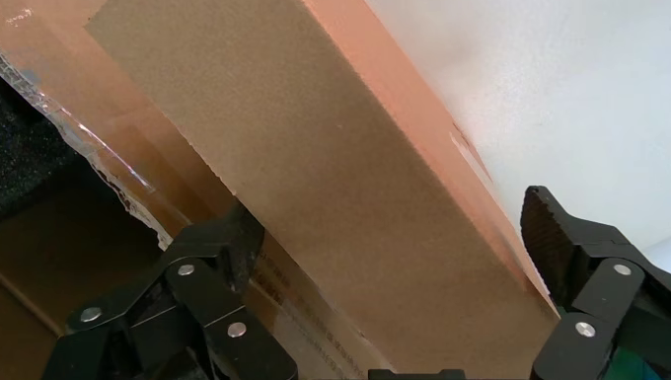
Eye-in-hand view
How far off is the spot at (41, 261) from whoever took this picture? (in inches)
about 17.3 inches
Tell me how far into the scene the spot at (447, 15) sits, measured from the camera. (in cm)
about 29.7 centimeters
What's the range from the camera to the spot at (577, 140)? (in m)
about 0.325 meters
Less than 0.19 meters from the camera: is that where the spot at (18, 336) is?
no
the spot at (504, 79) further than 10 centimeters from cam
yes
